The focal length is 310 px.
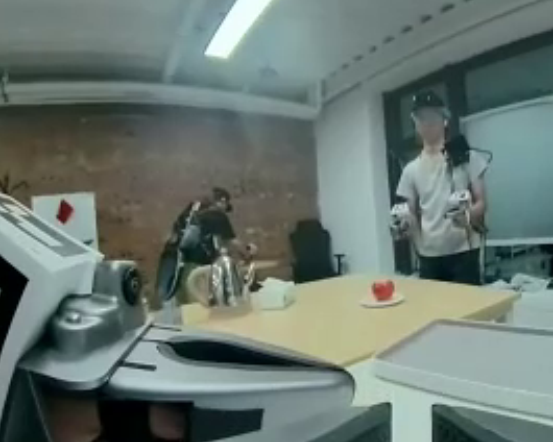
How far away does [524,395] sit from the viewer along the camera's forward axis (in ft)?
0.925

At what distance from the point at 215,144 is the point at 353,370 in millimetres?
3602

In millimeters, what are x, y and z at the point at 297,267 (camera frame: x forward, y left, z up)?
(4002, -243, -580)

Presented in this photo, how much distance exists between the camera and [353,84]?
11.332ft

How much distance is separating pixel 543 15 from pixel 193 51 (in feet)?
10.317

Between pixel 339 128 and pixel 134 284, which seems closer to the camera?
pixel 134 284

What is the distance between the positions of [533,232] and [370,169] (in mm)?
1867

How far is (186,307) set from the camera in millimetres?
1395

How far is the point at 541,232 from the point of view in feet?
6.300

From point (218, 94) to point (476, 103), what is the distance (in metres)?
2.692

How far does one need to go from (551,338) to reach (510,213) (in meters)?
2.315

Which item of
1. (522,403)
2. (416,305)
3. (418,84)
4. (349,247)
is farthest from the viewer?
(349,247)

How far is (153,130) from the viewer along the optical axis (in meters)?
3.583

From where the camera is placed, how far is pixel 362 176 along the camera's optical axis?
3.528 metres

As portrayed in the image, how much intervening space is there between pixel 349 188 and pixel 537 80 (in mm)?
2338

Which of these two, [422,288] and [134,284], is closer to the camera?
[134,284]

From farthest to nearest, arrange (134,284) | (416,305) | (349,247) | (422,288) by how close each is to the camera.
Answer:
(349,247)
(422,288)
(416,305)
(134,284)

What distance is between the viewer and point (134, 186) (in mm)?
3483

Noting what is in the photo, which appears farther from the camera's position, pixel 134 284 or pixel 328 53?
pixel 328 53

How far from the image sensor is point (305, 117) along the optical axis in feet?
13.517

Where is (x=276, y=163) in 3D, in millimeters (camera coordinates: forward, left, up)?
(4149, 15, 721)

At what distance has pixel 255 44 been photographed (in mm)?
3175

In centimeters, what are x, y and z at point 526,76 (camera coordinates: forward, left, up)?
(201.9, -198.9, 135.3)
